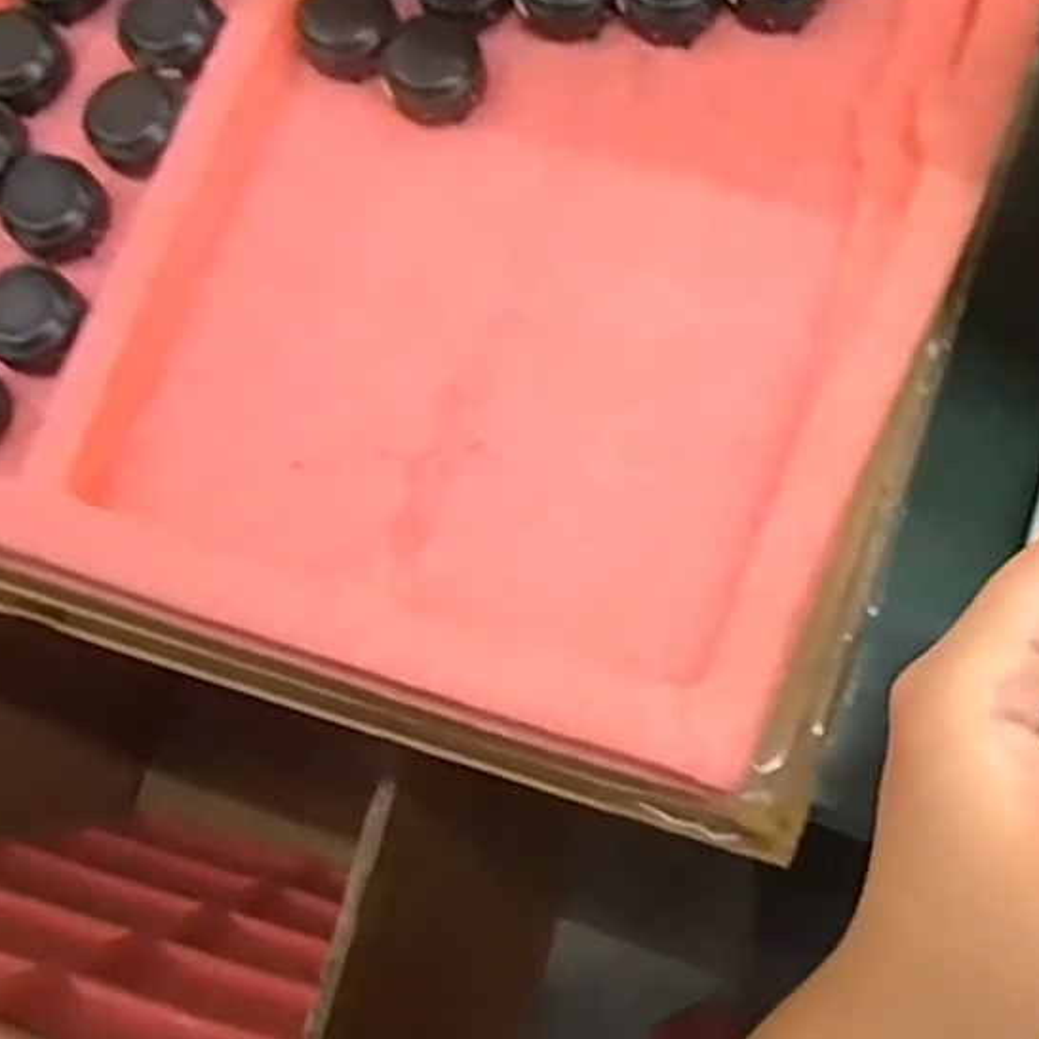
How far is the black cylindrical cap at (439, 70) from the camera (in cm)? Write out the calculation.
Edge pixels: (431, 13), (431, 126)
Physical size ≈ 3.3 cm
Size in pixels = 126 - 13 = 113 px
Focal length ≈ 1140 px
Distance from the camera = focal length · physical size / size in pixels = 1140 · 3.3 / 113 = 33.3 cm
